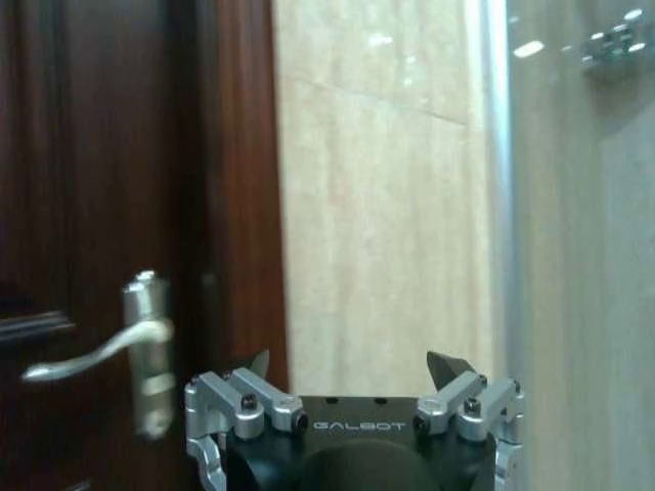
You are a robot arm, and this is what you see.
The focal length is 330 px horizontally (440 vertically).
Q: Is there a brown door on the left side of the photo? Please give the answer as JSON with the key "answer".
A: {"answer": "yes"}
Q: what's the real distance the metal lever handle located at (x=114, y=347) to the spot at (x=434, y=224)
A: Around 0.514m.
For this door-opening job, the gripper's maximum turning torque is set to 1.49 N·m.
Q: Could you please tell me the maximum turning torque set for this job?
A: The maximum turning torque is set to 1.49 N·m.
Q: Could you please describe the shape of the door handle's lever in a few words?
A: Long and gently curved
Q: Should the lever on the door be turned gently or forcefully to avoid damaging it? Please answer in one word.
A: Gently
